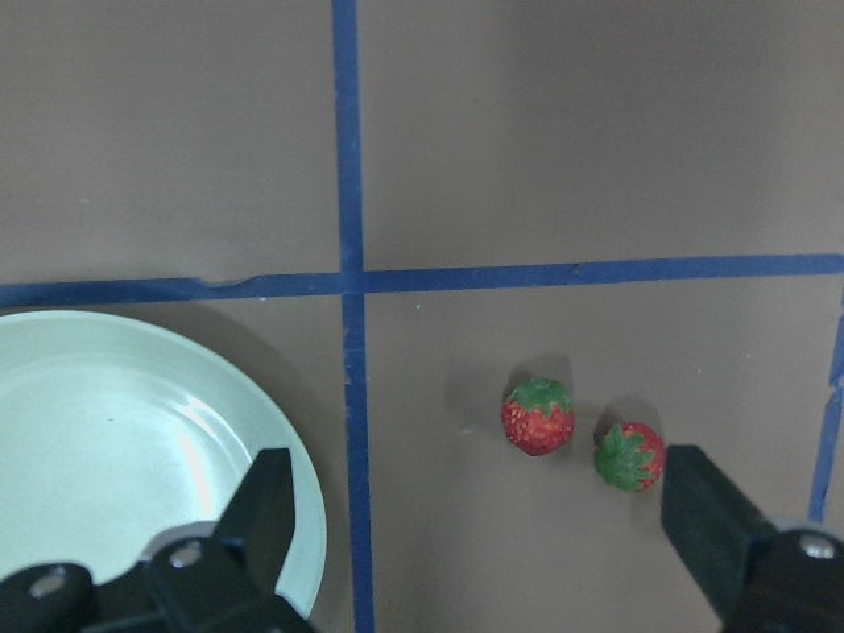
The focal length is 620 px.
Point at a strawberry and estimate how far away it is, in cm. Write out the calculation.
Pixel: (537, 416)
Edges: (527, 380), (548, 452)
Size in pixels = √((548 - 527)² + (452 - 380)²) = 75 px
Actual size ≈ 3.2 cm
Distance from the camera = focal length × actual size / size in pixels = 620 × 3.2 / 75 = 26.5 cm
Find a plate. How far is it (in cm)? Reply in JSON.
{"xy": [133, 431], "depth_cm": 26.4}
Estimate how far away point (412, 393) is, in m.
0.28
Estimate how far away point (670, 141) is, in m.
0.27
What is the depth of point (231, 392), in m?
0.26
